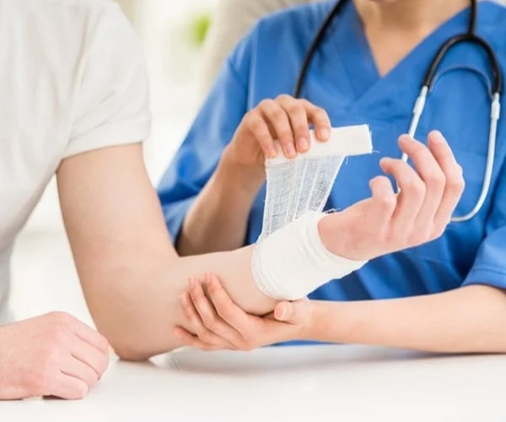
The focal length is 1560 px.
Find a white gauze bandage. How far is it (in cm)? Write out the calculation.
Pixel: (300, 216)
Opposite edges: (277, 299), (334, 128)
Size in pixels = √((334 - 277)² + (299 - 128)²) = 180 px
True size ≈ 19.0 cm
Distance = focal length · true size / size in pixels = 1560 · 19.0 / 180 = 164.7 cm
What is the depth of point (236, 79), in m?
2.12
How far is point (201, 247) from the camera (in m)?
2.04
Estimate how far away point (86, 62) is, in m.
1.85
